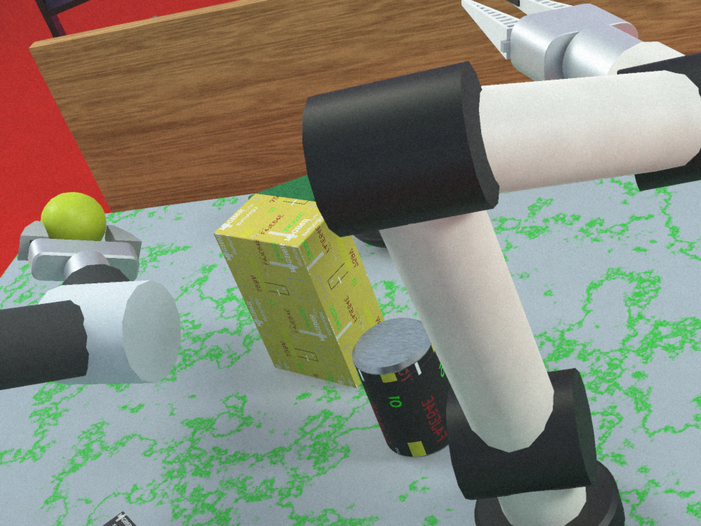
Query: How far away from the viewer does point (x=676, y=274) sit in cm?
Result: 123.6
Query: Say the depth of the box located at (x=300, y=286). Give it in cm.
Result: 119.3
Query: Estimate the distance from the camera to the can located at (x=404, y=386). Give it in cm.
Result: 109.0
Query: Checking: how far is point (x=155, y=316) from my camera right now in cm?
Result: 119.0
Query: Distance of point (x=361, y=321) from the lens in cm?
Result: 124.2
